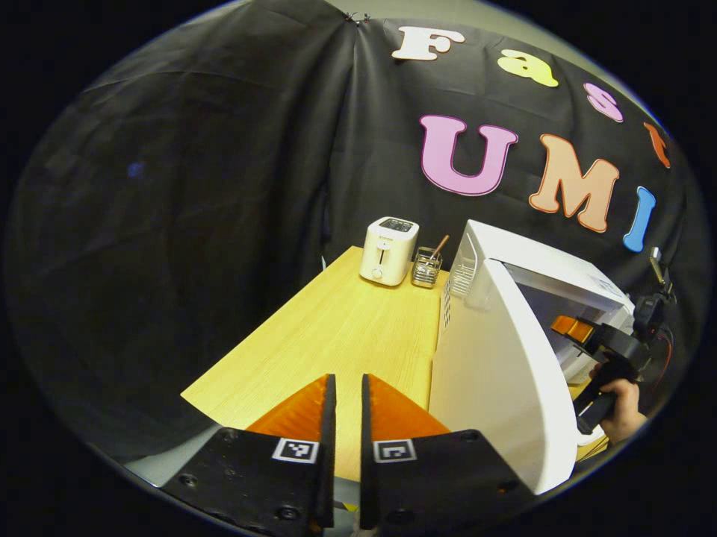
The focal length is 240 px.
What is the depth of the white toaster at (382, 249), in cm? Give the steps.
Actual span ≈ 13.2 cm
Opposite edges: (363, 244), (411, 257)
Apparent span = √((411 - 363)² + (257 - 244)²) = 50 px
Distance from the camera = focal length × actual span / apparent span = 240 × 13.2 / 50 = 63.4 cm
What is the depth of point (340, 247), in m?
0.922
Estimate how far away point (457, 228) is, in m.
0.750
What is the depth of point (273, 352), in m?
0.378
